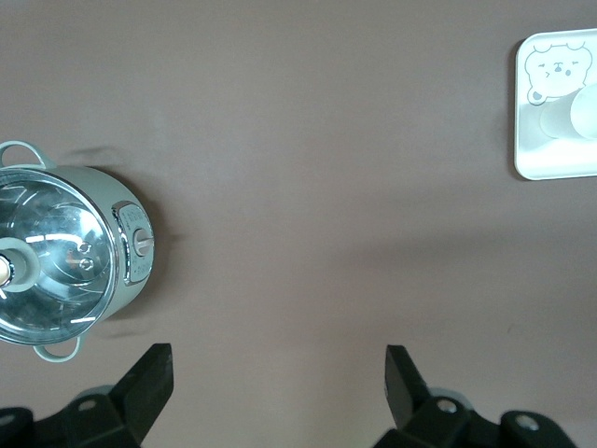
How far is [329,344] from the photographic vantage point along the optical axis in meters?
0.632

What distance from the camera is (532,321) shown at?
24.51 inches

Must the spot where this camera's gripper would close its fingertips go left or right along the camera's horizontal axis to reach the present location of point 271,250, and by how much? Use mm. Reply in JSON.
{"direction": "left", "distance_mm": 39}

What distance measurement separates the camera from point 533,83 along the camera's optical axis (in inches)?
22.19

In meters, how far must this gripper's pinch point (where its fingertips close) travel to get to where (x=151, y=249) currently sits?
0.451

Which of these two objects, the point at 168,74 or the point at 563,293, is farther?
the point at 563,293

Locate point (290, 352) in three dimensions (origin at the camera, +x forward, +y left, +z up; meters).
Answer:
(0.635, 0.019, -0.218)

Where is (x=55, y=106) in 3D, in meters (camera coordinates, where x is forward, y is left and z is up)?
(0.578, 0.397, 0.196)

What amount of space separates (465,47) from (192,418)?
783 millimetres

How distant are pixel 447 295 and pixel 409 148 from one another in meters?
0.257

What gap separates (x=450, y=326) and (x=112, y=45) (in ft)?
2.371

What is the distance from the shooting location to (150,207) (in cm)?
60.1

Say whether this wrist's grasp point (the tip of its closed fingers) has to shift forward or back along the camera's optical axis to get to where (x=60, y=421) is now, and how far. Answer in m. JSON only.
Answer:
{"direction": "back", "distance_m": 0.062}

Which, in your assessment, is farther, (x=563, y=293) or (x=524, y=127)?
(x=563, y=293)

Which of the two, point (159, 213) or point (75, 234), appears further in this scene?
point (159, 213)

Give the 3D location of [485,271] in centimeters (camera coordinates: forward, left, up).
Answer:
(61.1, -31.2, -7.3)

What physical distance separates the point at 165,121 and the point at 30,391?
0.546 m

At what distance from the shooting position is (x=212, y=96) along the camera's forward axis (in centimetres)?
57.4

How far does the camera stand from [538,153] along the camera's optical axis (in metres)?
0.578

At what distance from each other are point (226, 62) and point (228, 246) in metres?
0.296

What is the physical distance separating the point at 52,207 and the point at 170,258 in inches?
7.35

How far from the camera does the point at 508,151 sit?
1.909ft

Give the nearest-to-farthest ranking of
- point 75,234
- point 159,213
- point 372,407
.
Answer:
1. point 75,234
2. point 159,213
3. point 372,407

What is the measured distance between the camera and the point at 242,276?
616 millimetres

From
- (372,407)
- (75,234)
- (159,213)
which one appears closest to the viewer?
(75,234)

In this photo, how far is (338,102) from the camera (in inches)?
22.57

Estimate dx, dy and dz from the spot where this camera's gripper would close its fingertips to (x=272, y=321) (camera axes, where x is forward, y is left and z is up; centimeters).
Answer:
(46.3, 3.9, -10.0)
